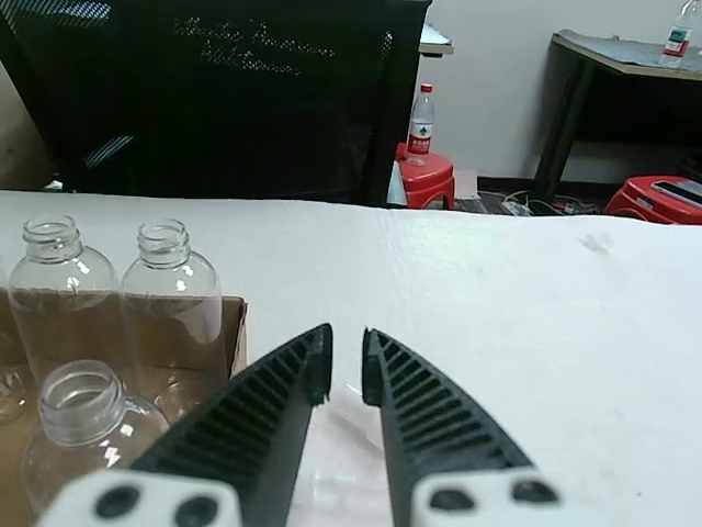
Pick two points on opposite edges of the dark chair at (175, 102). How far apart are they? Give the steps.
Actual size ~ 45.7 cm
Edges: (23, 102), (410, 102)
Size in pixels = 410 - 23 = 387 px
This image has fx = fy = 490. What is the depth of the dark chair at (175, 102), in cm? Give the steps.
Depth = focal length * actual size / size in pixels = 490 * 45.7 / 387 = 57.9 cm
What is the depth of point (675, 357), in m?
0.359
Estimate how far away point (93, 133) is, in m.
0.604
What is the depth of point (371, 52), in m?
0.560
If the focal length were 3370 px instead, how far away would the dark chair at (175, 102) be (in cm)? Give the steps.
Depth = focal length * actual size / size in pixels = 3370 * 45.7 / 387 = 398.0 cm
